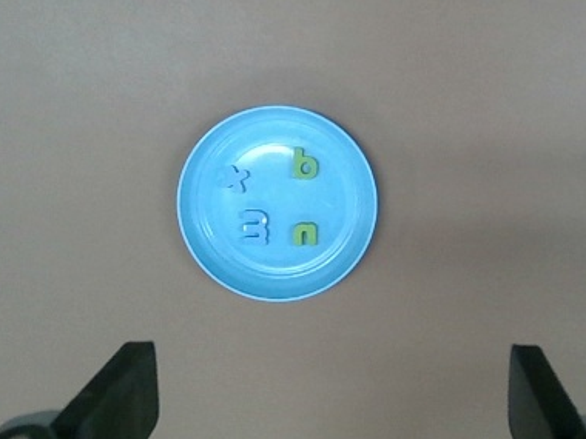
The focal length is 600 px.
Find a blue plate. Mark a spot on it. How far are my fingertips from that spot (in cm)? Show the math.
Where the fingertips would meet: pixel (332, 378), depth ≈ 16.4 cm
Blue plate: pixel (278, 204), depth ≈ 61.8 cm
Forward = object depth - fingertip depth = 61.8 - 16.4 = 45.4 cm
Right of the fingertips ≈ -8.5 cm
Down from the fingertips ≈ -0.9 cm
Distance = √(forward² + right² + down²) = √(45.4² + (-8.5)² + (-0.9)²) = 46.2 cm
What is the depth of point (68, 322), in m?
0.62
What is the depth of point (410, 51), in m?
0.62
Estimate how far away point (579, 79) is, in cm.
62.8
